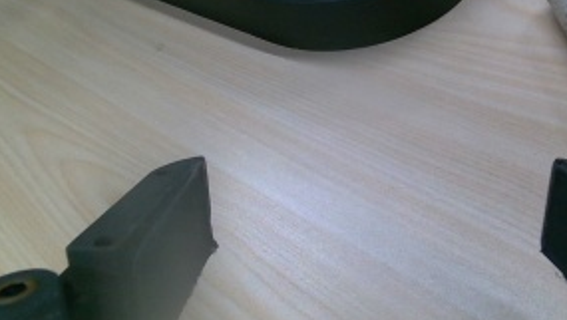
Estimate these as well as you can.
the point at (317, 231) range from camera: 16 cm
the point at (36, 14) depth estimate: 32 cm
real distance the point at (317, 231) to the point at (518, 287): 7 cm
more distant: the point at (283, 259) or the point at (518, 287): the point at (283, 259)
